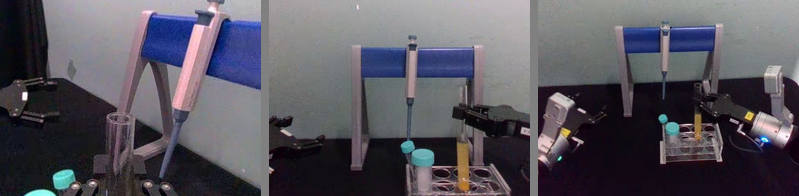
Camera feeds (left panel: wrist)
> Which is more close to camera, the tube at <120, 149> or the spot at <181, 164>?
the tube at <120, 149>
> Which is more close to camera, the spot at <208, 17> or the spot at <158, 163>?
the spot at <208, 17>
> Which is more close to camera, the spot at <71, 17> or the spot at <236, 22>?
the spot at <236, 22>
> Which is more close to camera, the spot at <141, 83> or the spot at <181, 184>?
the spot at <181, 184>
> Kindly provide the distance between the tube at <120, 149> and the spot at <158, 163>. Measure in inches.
14.2 inches
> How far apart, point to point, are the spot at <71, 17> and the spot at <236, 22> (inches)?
24.6 inches
